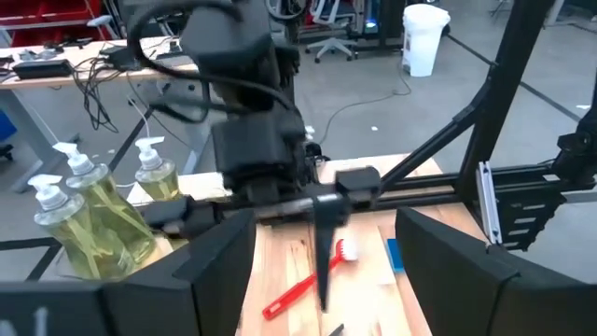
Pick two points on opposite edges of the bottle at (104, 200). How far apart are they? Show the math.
Real span ≈ 25.0 cm
Edge pixels: (63, 143), (146, 257)
Apparent span = √((146 − 63)² + (257 − 143)²) = 141 px
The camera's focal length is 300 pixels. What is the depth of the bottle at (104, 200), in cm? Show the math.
Distance = focal length × real span / apparent span = 300 × 25.0 / 141 = 53.2 cm
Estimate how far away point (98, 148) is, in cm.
248.8
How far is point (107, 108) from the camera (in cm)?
302.0
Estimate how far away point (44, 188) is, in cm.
39.1
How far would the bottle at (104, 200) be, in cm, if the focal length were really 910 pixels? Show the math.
Distance = focal length × real span / apparent span = 910 × 25.0 / 141 = 161.3 cm
